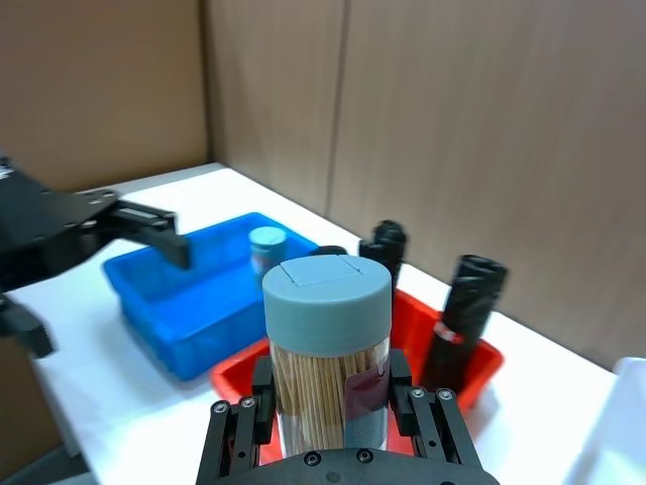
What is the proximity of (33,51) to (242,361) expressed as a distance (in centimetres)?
63.8

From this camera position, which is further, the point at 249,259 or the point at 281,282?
the point at 249,259

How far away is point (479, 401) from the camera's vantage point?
0.436m

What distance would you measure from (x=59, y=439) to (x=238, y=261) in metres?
0.765

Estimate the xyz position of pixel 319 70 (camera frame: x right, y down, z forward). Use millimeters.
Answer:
(-3, -287, 658)

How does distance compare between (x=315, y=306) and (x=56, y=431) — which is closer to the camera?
(x=315, y=306)

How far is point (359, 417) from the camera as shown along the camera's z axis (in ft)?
0.450

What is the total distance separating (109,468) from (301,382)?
316 millimetres

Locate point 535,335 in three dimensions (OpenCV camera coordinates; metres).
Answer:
(0.291, 0.126, 0.536)

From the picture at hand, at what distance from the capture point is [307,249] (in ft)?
1.798

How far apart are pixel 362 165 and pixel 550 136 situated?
285 mm

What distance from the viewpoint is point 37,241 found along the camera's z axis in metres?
0.197

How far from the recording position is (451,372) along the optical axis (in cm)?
39.0

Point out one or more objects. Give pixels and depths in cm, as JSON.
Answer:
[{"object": "held jar", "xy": [327, 343], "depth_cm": 12.4}, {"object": "blue box", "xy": [193, 293], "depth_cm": 54.7}]

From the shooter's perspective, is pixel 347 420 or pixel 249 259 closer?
pixel 347 420

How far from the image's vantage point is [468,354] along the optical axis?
385mm

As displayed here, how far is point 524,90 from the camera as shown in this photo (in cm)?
45.6

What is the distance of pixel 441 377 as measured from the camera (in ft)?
1.295
